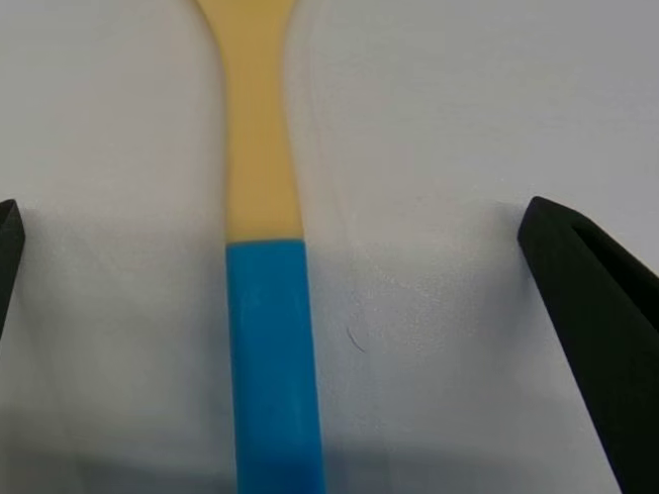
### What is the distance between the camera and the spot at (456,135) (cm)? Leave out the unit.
12.3

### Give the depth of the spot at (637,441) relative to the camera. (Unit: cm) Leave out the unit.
9.2

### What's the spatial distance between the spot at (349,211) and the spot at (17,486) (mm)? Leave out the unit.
77

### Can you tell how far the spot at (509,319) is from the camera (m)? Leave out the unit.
0.123

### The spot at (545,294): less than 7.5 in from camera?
yes

